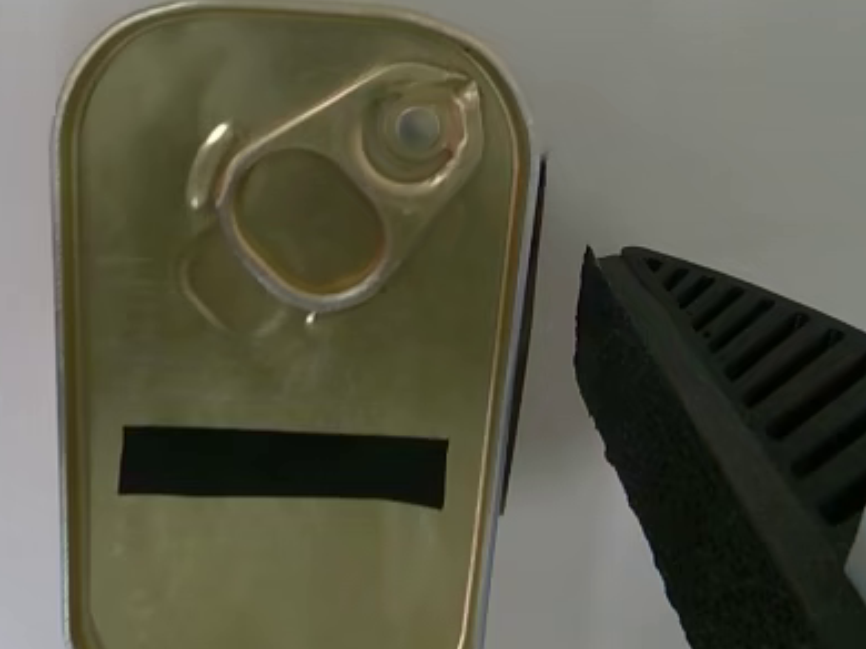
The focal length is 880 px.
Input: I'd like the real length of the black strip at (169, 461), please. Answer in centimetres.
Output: about 4.2 centimetres
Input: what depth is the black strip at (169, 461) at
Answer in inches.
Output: about 4.5 inches
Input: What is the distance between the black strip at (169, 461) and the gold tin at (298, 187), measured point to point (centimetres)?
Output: about 4.1 centimetres
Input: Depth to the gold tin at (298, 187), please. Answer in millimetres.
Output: about 106 millimetres
